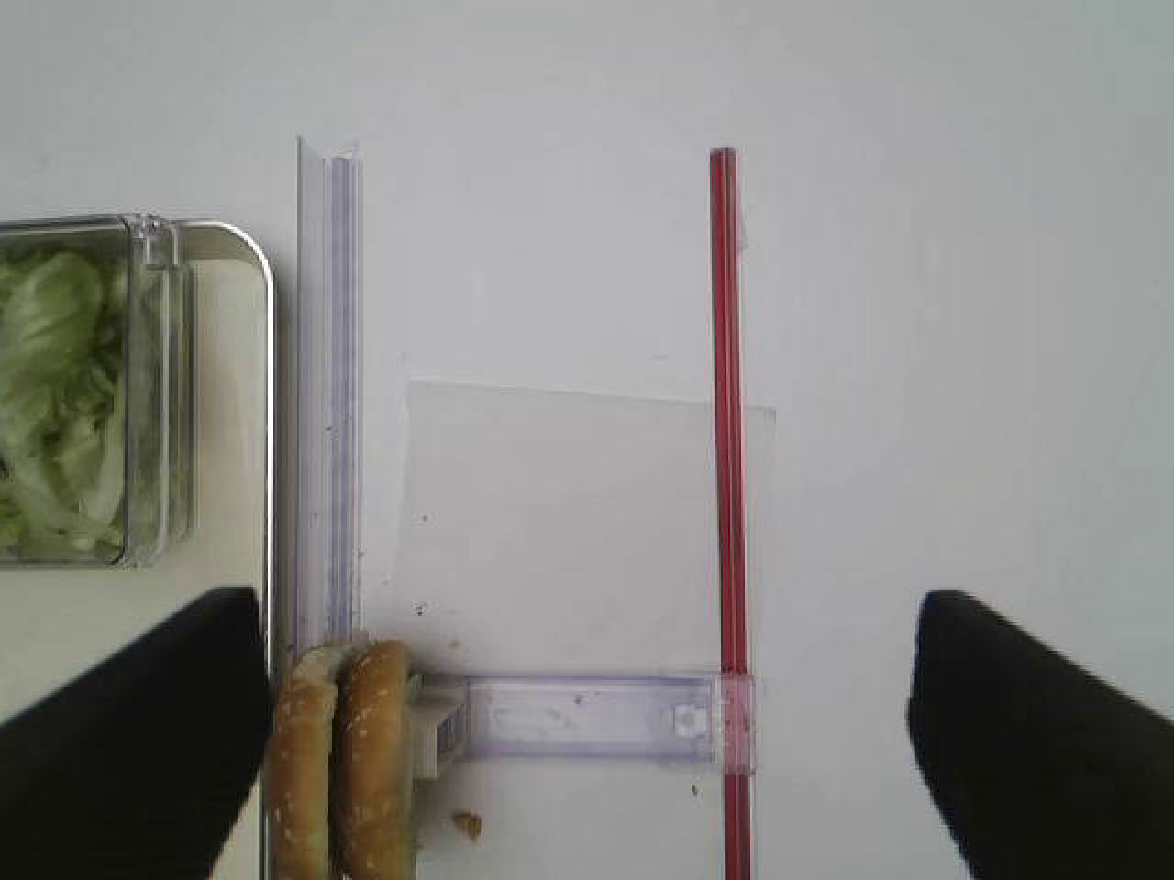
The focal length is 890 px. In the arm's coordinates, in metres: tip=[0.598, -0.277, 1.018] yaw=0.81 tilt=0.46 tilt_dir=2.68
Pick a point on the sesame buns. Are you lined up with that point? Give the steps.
Sesame buns: at (345, 759)
Where the gripper would land: (675, 531)
Offset right in the picture ≈ -0.105 m
Offset up in the picture ≈ -0.071 m
Picture right, in the arm's axes = (cos(yaw), sin(yaw)) = (cos(0.81), sin(0.81)) = (0.689, 0.724)
Picture up, in the arm's axes = (-sin(yaw), cos(yaw)) = (-0.724, 0.689)
Move = offset right × picture right + offset up × picture up = -0.105 × (0.689, 0.724) + (-0.071) × (-0.724, 0.689) = (-0.021, -0.125) m
Target = tip + move = (0.598, -0.277) + (-0.021, -0.125) = (0.577, -0.402) m
Length of the move = √((-0.021)² + (-0.125)²) = 0.127 m
Lined up (within 0.02 m)? 0.127 ≥ 0.02, so no
